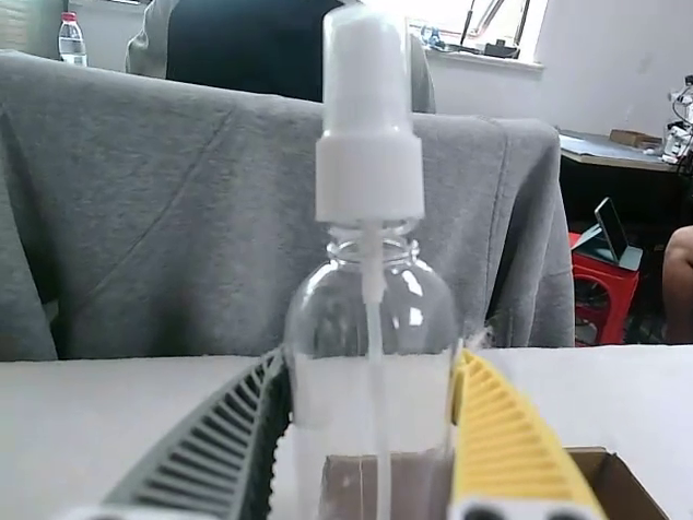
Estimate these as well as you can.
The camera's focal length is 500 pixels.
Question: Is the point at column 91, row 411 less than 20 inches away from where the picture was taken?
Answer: yes

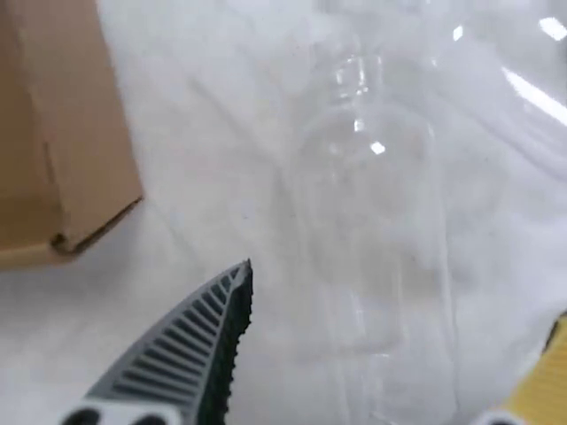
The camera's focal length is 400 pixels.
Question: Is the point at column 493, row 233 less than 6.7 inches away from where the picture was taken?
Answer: yes

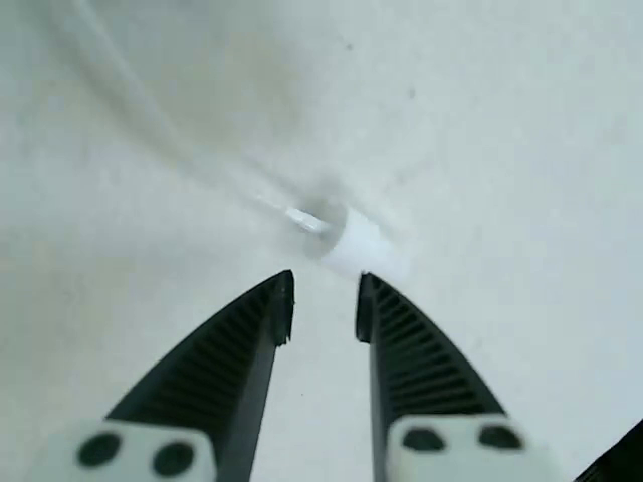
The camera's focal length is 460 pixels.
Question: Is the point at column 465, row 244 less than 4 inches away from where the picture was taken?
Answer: no

